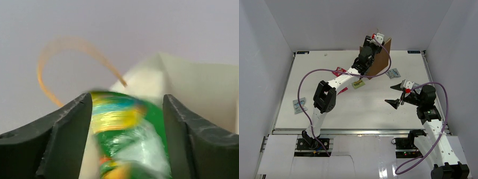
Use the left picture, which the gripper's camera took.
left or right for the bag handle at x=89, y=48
left
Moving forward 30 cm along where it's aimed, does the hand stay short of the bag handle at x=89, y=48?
no
